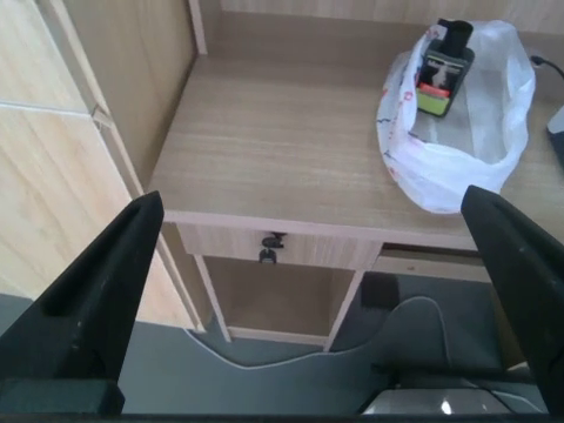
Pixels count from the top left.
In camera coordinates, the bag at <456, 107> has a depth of 25 inches.
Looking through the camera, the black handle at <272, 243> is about 21 inches away.
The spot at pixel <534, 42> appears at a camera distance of 29 inches.
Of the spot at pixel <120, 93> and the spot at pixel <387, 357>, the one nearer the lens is the spot at pixel <120, 93>.
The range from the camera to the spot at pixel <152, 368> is 42 inches.
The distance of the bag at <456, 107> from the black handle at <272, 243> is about 14 inches.
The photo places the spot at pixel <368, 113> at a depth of 24 inches.
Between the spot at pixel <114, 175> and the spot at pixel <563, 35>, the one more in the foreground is the spot at pixel <114, 175>.
